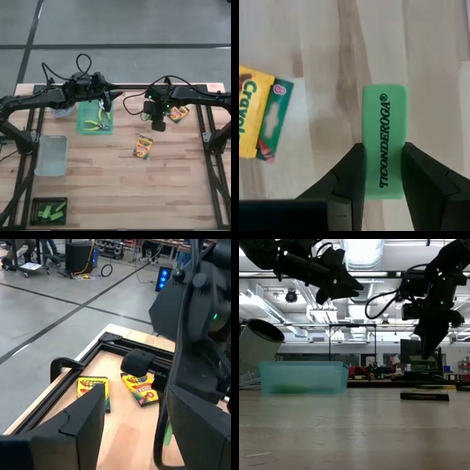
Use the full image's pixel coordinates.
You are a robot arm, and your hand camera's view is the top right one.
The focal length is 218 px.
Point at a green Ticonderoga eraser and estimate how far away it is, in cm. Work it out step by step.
Location: (383, 135)
Endpoints: (384, 83), (384, 198)
Apparent size = 198 - 83 = 115 px
True size: about 5.4 cm
Depth = focal length * true size / apparent size = 218 * 5.4 / 115 = 10.2 cm
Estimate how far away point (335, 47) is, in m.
0.181
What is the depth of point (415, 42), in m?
0.183
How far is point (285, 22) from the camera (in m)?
0.179
